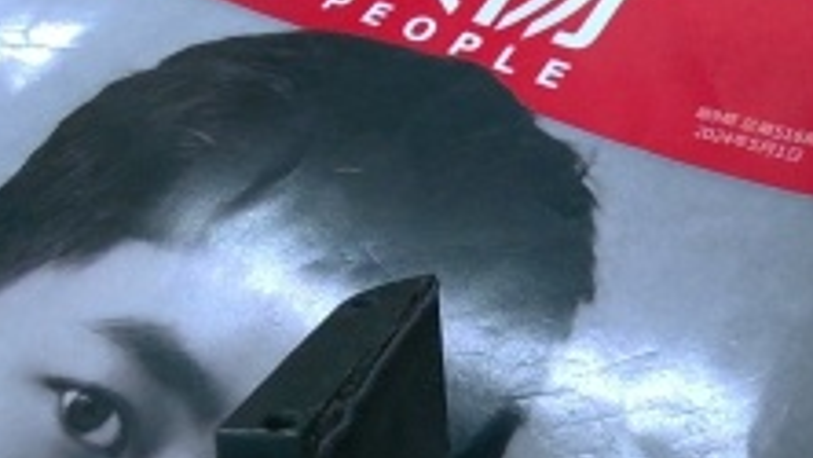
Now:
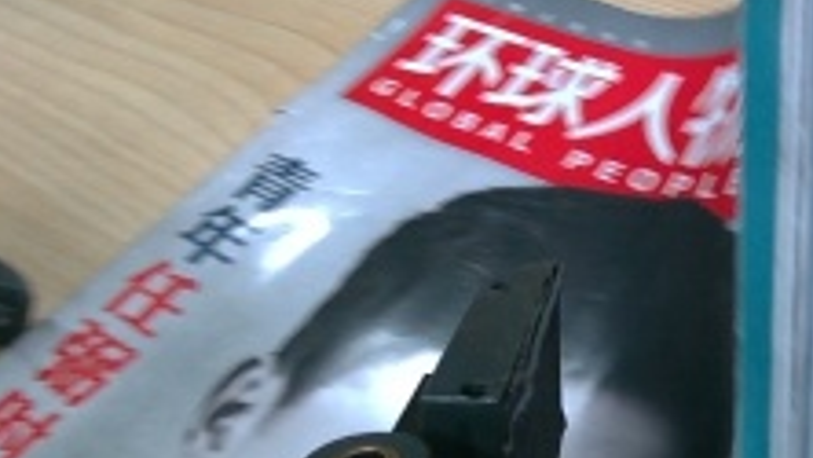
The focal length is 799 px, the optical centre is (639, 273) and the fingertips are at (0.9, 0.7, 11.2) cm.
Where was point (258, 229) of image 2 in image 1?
out of view
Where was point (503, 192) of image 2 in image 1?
[241, 41]
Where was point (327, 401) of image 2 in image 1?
out of view
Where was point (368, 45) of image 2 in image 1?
out of view
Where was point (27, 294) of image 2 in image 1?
out of view
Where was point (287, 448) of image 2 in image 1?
out of view
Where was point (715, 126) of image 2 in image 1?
out of view
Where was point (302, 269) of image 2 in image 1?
out of view
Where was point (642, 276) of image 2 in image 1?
[417, 149]
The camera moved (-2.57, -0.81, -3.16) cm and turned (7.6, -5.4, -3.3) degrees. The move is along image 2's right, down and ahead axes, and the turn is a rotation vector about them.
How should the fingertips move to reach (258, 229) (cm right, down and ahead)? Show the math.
In image 1: out of view, so can't triangulate
Depth ~ 19.4 cm
Right of the camera = (x - centre x) * depth / focal length = (258 - 639) * 19.4 / 799 = -9.3 cm
Down from the camera = (y - centre y) * depth / focal length = (229 - 273) * 19.4 / 799 = -1.1 cm
Offset = (right, down, depth) - fingertips = (-9.3, -1.1, 19.4) - (0.9, 0.7, 11.2) = (-10.2, -1.8, 8.2) cm
Would closing now pinch that exact spot? no
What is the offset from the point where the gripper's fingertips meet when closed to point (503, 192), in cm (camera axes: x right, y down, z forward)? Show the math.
In image 1: (241, 41)
Lens distortion: small
Without the rotation = (241, 41) rotated by (-7.6, 5.4, 3.3) degrees = (351, 140)
Parallax in x = 351 - 503 = -152 px
Pixels from centre = 351 - 639 = -288 px
Depth = (focal length * move right - pixels from centre * move ahead) / parallax = (799 * (-2.57) - (-288) * (-3.16)) / (-152) = (-2053.43 - 910.08) / (-152) = -2963.51 / (-152) = 19.5 cm
Right of the camera = (x - centre x) * depth / focal length = (503 - 639) * 19.5 / 799 = -3.3 cm
Down from the camera = (y - centre y) * depth / focal length = (192 - 273) * 19.5 / 799 = -2.0 cm
Offset = (right, down, depth) - fingertips = (-3.3, -2.0, 19.5) - (0.9, 0.7, 11.2) = (-4.2, -2.7, 8.3) cm
Would closing now pinch that exact spot? no
